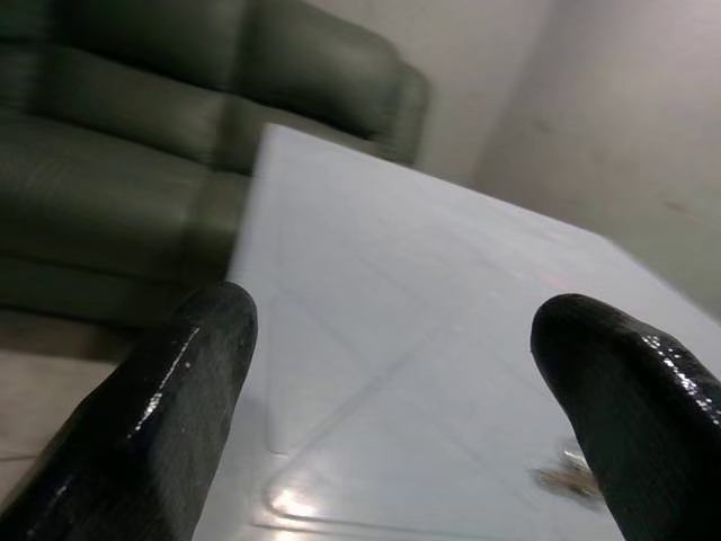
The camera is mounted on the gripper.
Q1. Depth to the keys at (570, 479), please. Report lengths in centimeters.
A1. Its depth is about 26.1 centimeters.

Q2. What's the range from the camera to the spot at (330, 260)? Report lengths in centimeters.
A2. I'd estimate 40.1 centimeters.

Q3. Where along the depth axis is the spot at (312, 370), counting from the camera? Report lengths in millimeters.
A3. Depth: 265 millimeters.

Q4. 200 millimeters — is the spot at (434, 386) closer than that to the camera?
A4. no

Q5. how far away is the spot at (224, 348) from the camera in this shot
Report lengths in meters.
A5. I'd estimate 0.081 meters.

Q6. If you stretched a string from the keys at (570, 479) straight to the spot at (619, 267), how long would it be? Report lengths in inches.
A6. roughly 25.7 inches

